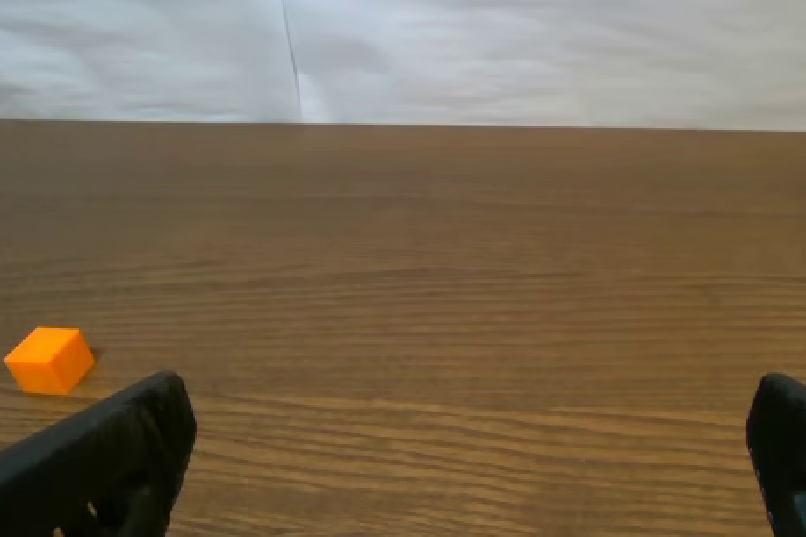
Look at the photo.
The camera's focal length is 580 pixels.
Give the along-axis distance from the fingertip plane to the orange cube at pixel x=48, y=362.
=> 16.2 cm
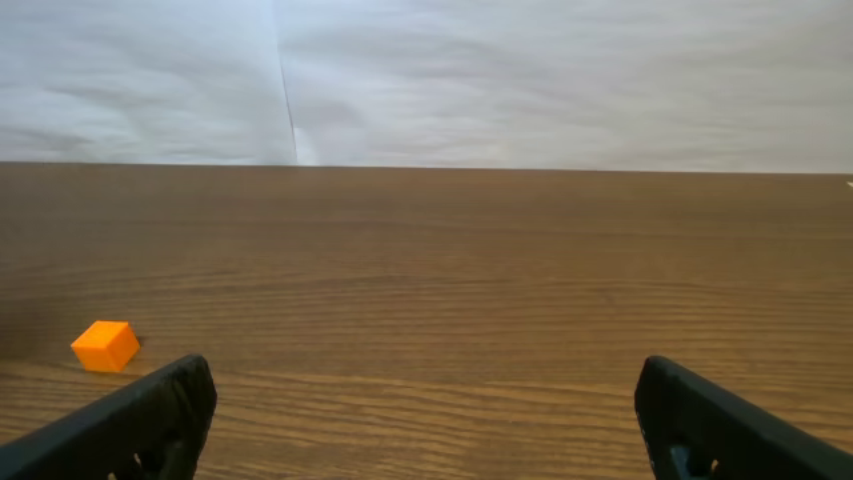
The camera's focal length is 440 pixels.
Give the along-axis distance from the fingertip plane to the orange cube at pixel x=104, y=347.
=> 16.2 cm
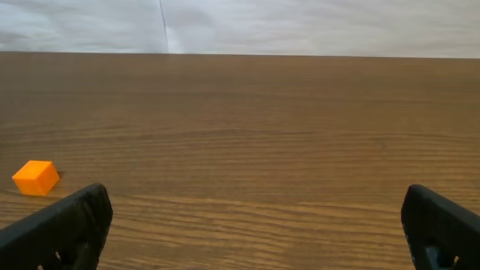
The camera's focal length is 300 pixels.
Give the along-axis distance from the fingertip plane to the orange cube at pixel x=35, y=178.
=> 16.2 cm
